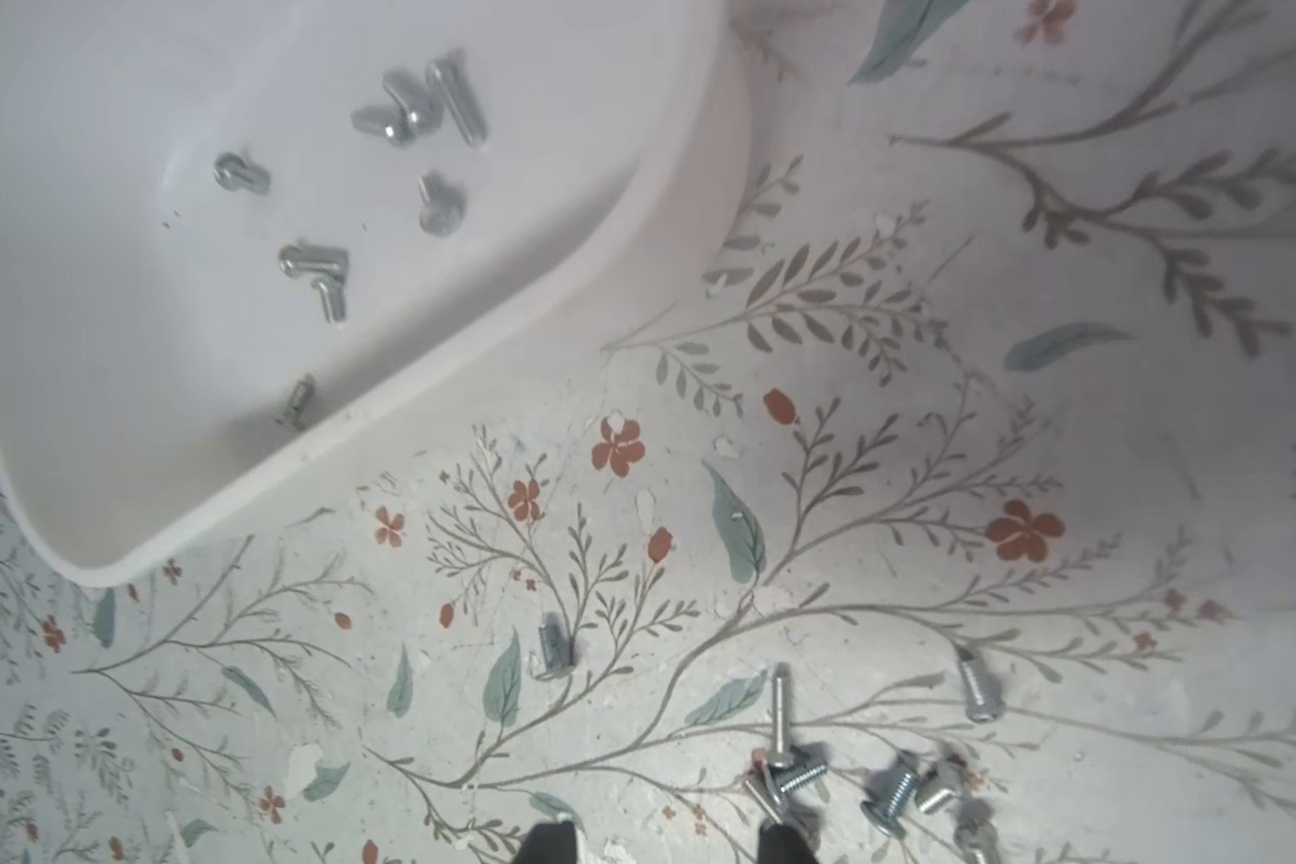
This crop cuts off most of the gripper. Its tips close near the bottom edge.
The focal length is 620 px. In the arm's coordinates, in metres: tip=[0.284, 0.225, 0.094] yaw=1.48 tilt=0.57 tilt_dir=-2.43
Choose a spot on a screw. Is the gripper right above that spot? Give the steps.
Screw: at (985, 708)
Spot straight below the gripper: (784, 693)
Error right in the picture ≈ 0.047 m
Error up in the picture ≈ 0.004 m
Picture right, in the arm's axes = (cos(yaw), sin(yaw)) = (cos(1.48), sin(1.48)) = (0.091, 0.996)
Picture up, in the arm's axes = (-sin(yaw), cos(yaw)) = (-0.996, 0.091)
Move = error right · picture right + error up · picture up = 0.047 · (0.091, 0.996) + 0.004 · (-0.996, 0.091) = (0.000, 0.047) m
Goal = tip + move = (0.284, 0.225) + (0.000, 0.047) = (0.284, 0.272) m
Length of the move = √(0.000² + 0.047²) = 0.047 m
Lined up (within 0.02 m)? 0.047 ≥ 0.02, so no
